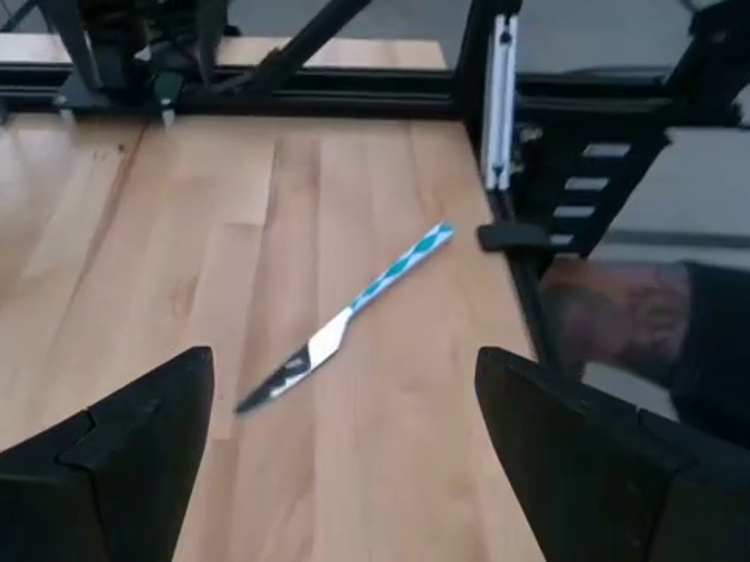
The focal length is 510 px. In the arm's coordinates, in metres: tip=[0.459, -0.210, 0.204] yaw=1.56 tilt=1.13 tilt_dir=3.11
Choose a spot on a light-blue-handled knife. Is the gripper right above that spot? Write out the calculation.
Light-blue-handled knife: at (321, 345)
Going straight down, the gripper lands: below the picture
Offset right in the picture ≈ 0.010 m
Offset up in the picture ≈ 0.153 m
Picture right, in the arm's axes = (cos(yaw), sin(yaw)) = (cos(1.56), sin(1.56)) = (0.011, 1.000)
Picture up, in the arm's axes = (-sin(yaw), cos(yaw)) = (-1.000, 0.011)
Move = offset right * picture right + offset up * picture up = 0.010 * (0.011, 1.000) + 0.153 * (-1.000, 0.011) = (-0.153, 0.012) m
Target = tip + move = (0.459, -0.210) + (-0.153, 0.012) = (0.306, -0.198) m
Length of the move = sqrt((-0.153)^2 + 0.012^2) = 0.153 m
Lined up (within 0.02 m)? 0.153 >= 0.02, so no
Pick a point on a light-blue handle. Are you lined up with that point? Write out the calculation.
Light-blue handle: at (439, 234)
Going straight down, the gripper lands: below the picture
Offset right in the picture ≈ 0.107 m
Offset up in the picture ≈ 0.252 m
Picture right, in the arm's axes = (cos(yaw), sin(yaw)) = (cos(1.56), sin(1.56)) = (0.011, 1.000)
Picture up, in the arm's axes = (-sin(yaw), cos(yaw)) = (-1.000, 0.011)
Move = offset right * picture right + offset up * picture up = 0.107 * (0.011, 1.000) + 0.252 * (-1.000, 0.011) = (-0.251, 0.110) m
Target = tip + move = (0.459, -0.210) + (-0.251, 0.110) = (0.208, -0.100) m
Length of the move = sqrt((-0.251)^2 + 0.110^2) = 0.274 m
Lined up (within 0.02 m)? 0.274 >= 0.02, so no
